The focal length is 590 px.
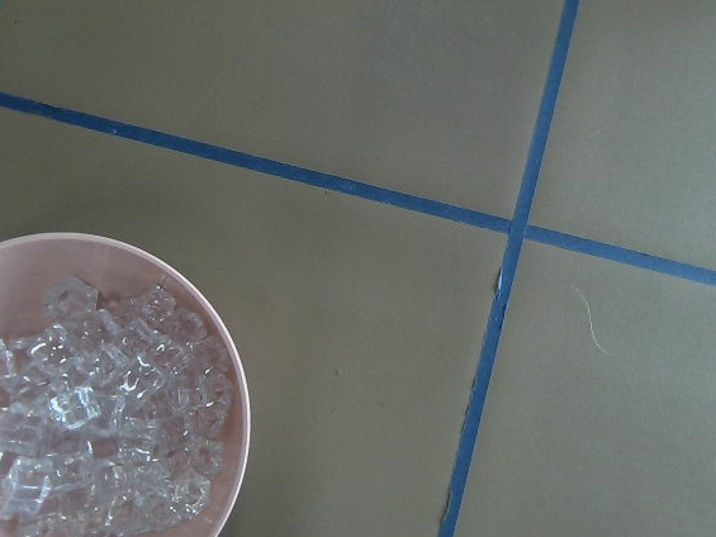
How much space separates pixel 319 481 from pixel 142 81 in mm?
305

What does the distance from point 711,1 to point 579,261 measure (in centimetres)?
21.5

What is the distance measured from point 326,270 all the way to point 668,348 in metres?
0.24

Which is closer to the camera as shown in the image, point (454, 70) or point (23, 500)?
point (23, 500)

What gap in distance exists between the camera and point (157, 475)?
35.3cm

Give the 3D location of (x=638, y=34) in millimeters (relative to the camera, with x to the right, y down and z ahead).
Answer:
(201, -168, 423)

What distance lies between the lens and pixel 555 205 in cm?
41.2

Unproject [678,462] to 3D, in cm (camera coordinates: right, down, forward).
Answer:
(21.7, 13.2, 40.0)

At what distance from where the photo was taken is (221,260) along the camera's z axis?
40.5cm

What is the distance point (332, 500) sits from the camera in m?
0.39

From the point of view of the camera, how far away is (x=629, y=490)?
0.40 m

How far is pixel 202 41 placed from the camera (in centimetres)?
41.8

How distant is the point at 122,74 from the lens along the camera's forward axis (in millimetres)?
415

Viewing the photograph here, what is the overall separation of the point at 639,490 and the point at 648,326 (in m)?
0.11

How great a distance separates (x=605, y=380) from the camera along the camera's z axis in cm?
40.3

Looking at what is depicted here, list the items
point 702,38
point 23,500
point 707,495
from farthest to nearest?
point 702,38 > point 707,495 > point 23,500

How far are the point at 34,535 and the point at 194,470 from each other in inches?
3.93

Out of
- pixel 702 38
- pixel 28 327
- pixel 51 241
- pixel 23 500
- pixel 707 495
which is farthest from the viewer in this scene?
pixel 702 38

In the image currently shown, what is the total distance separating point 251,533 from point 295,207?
0.732 ft

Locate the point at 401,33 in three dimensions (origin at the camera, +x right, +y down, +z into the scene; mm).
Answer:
(31, -168, 420)

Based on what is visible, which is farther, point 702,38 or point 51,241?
point 702,38

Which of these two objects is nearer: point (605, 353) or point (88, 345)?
point (88, 345)

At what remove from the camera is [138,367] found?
0.35m
